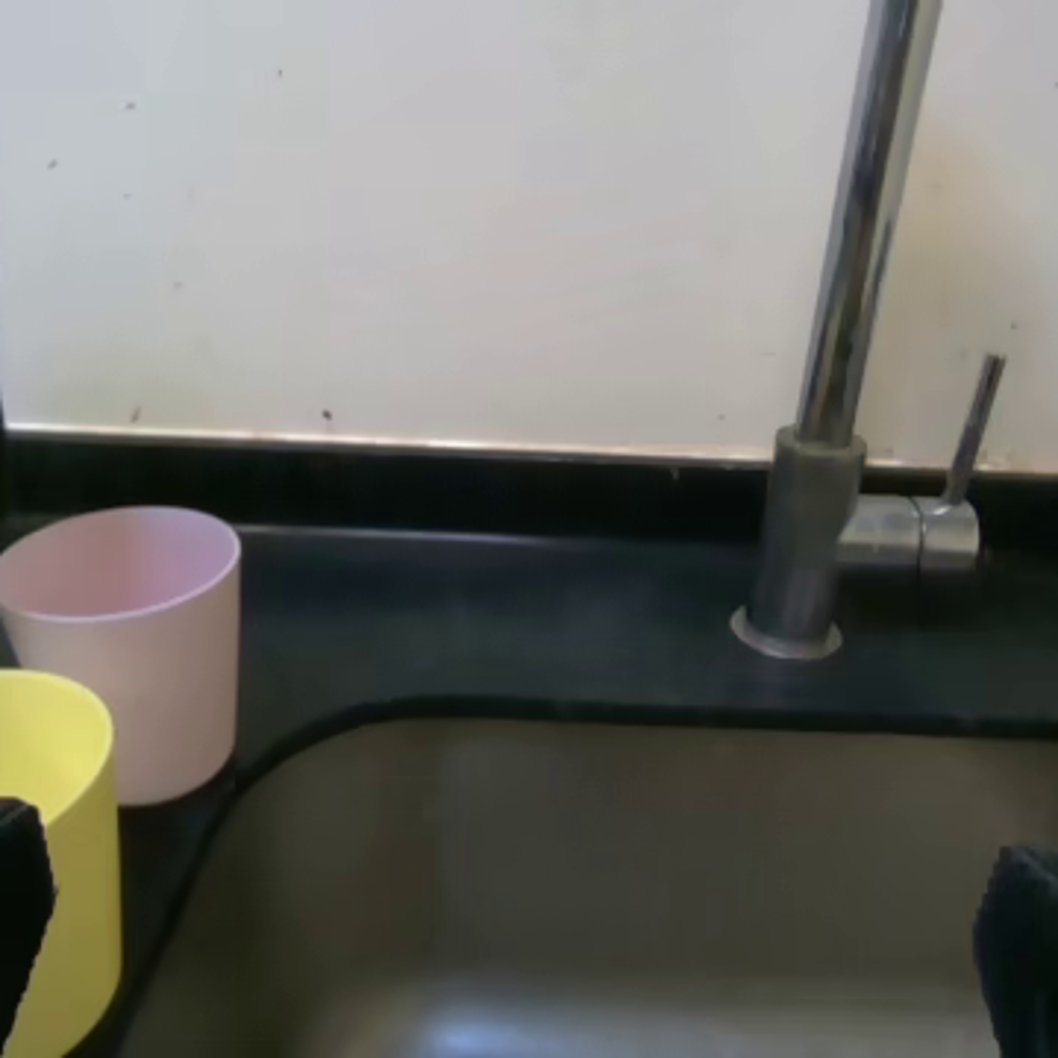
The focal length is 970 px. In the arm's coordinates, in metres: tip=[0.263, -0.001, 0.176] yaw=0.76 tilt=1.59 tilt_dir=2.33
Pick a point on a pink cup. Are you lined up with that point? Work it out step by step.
Pink cup: pixel (116, 583)
Where the gripper would land if lowered vertically: below the picture
Error right in the picture: about -0.143 m
Error up in the picture: about 0.214 m
Picture right, in the arm's axes = (cos(yaw), sin(yaw)) = (cos(0.76), sin(0.76)) = (0.725, 0.689)
Picture up, in the arm's axes = (-sin(yaw), cos(yaw)) = (-0.689, 0.725)
Move = error right * picture right + error up * picture up = -0.143 * (0.725, 0.689) + 0.214 * (-0.689, 0.725) = (-0.251, 0.057) m
New position = tip + move = (0.263, -0.001) + (-0.251, 0.057) = (0.012, 0.056) m
Distance to move = sqrt((-0.251)^2 + 0.057^2) = 0.257 m
Lined up (within 0.02 m)? 0.257 >= 0.02, so no
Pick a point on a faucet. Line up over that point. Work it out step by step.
Faucet: pixel (833, 527)
Where the gripper would land if lowered vertically: below the picture
Error right in the picture: about 0.125 m
Error up in the picture: about 0.278 m
Picture right, in the arm's axes = (cos(yaw), sin(yaw)) = (cos(0.76), sin(0.76)) = (0.725, 0.689)
Picture up, in the arm's axes = (-sin(yaw), cos(yaw)) = (-0.689, 0.725)
Move = error right * picture right + error up * picture up = 0.125 * (0.725, 0.689) + 0.278 * (-0.689, 0.725) = (-0.101, 0.288) m
New position = tip + move = (0.263, -0.001) + (-0.101, 0.288) = (0.162, 0.287) m
Distance to move = sqrt((-0.101)^2 + 0.288^2) = 0.305 m
Lined up already (within 0.02 m)? 0.305 >= 0.02, so no
